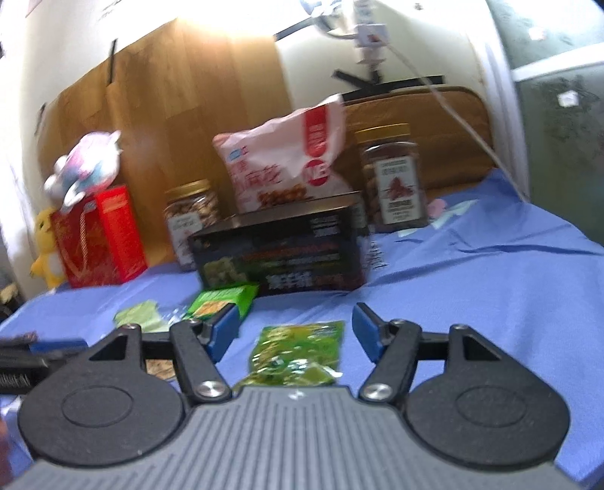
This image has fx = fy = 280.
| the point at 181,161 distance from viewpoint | 53.9 cm |
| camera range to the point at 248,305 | 28.6 cm |
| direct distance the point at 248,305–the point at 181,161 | 39.3 cm |
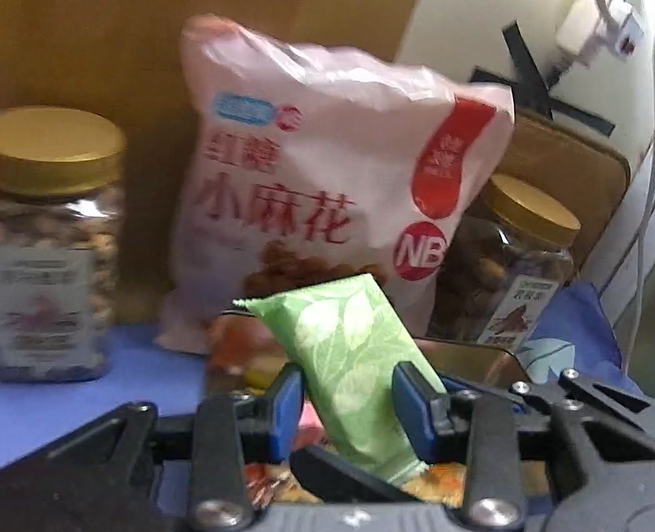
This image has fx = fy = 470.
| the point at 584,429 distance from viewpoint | 8.3 cm |
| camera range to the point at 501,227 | 35.4 cm |
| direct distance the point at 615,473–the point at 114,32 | 31.5 cm |
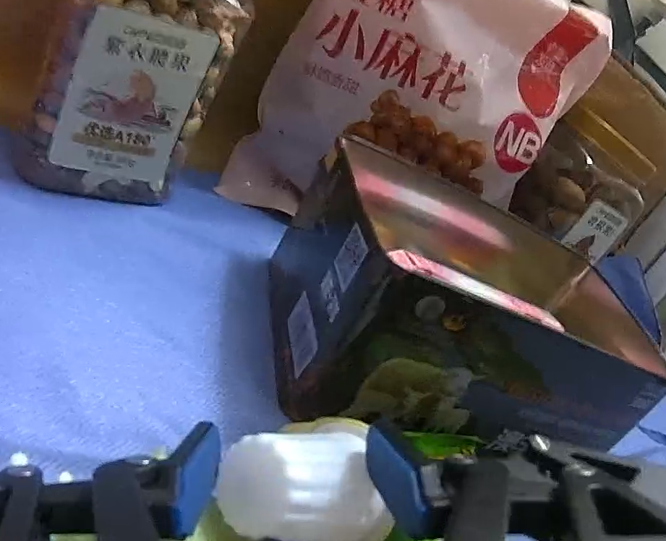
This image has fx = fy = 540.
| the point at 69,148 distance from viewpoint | 24.6 cm |
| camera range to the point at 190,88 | 25.4 cm |
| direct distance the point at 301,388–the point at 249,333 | 4.7 cm |
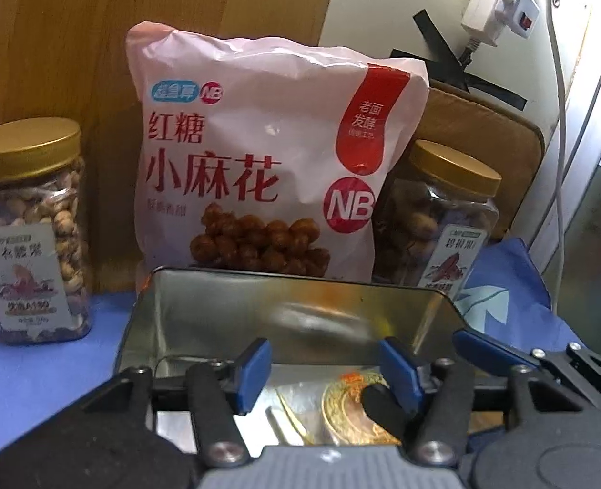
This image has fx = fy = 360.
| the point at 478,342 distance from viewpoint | 16.0 cm |
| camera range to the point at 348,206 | 26.7 cm |
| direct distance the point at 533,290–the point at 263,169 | 41.0 cm |
